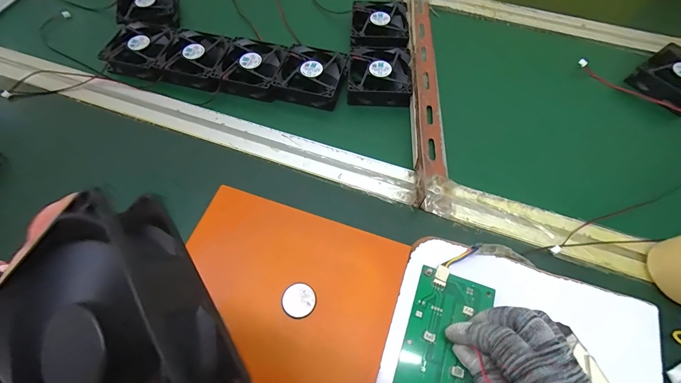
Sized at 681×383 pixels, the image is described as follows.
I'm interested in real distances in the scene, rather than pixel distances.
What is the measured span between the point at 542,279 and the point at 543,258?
0.035 metres

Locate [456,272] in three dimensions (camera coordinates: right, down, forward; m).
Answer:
(0.105, 0.073, 0.301)

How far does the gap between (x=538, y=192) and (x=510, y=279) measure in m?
0.255

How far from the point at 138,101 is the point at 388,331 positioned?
0.404m

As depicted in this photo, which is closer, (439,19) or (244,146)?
(244,146)

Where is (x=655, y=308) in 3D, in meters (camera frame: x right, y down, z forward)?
(0.271, 0.100, 0.288)

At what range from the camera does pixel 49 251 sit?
11.4cm

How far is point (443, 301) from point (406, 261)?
0.151ft

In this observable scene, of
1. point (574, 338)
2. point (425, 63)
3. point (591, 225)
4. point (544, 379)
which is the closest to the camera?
point (544, 379)

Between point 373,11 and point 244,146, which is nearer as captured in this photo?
point 244,146

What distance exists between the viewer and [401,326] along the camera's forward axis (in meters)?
0.283

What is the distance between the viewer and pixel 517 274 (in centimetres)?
30.3

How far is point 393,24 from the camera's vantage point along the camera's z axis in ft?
1.550

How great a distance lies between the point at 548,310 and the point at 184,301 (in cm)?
30.2

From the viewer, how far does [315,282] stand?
295 mm

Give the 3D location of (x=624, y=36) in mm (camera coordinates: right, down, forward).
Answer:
(397, -216, 466)

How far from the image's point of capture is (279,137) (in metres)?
0.395

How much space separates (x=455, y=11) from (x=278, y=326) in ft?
1.654

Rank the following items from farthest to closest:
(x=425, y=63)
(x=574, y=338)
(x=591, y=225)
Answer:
(x=425, y=63), (x=591, y=225), (x=574, y=338)

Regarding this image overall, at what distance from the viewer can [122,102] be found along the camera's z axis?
419mm

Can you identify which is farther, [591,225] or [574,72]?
[574,72]

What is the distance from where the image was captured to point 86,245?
11.0 cm

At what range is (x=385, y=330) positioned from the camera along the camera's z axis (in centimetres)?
28.1
